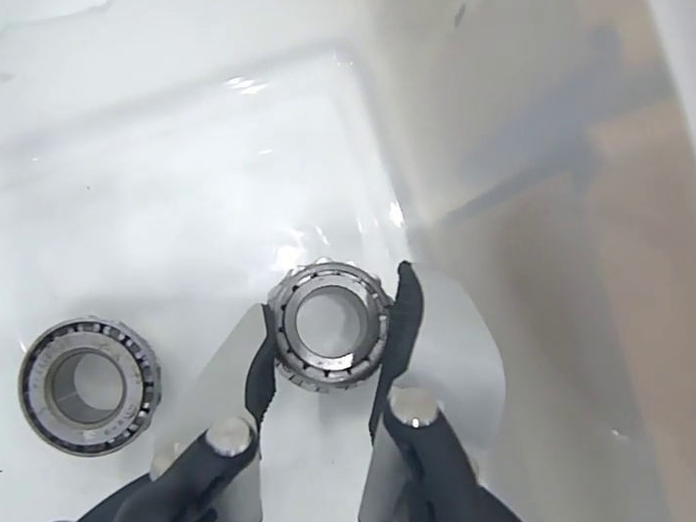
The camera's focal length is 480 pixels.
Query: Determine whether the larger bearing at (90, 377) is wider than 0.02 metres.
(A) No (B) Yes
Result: (B)
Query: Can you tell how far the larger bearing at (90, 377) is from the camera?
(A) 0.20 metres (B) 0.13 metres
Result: (B)
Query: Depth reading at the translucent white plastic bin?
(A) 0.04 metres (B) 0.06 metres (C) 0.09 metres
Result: (C)
